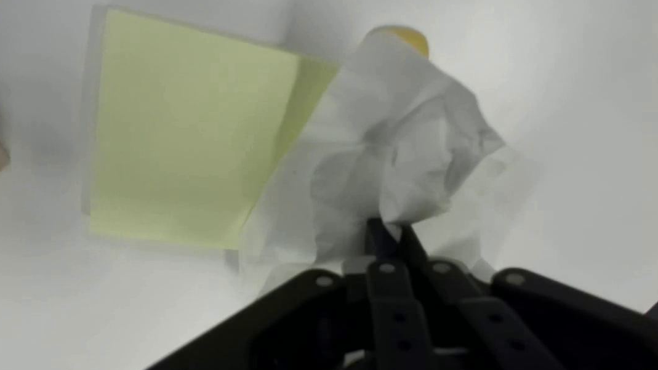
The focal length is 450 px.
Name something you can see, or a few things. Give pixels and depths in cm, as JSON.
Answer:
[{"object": "serviette", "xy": [353, 162], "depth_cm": 15.2}]

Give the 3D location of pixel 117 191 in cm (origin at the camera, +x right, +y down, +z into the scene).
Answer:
(-7.5, 0.2, 15.7)

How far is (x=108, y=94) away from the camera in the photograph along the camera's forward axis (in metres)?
0.14

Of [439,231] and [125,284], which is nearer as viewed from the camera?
[439,231]

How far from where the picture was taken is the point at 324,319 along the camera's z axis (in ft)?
0.38

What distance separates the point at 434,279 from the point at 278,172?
0.07m

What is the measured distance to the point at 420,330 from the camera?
0.09 meters

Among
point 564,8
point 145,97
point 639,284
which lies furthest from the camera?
point 639,284

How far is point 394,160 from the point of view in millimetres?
151

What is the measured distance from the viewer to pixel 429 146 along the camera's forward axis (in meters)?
0.15

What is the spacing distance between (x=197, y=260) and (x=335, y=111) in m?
0.09

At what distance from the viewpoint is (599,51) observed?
186 mm

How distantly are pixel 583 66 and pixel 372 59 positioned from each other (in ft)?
0.32

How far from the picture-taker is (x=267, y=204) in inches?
6.44

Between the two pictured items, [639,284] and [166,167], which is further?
[639,284]

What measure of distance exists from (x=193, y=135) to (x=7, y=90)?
0.199ft

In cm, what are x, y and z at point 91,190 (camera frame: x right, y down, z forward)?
(-8.4, 0.2, 15.5)

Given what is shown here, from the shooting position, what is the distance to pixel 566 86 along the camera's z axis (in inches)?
7.46
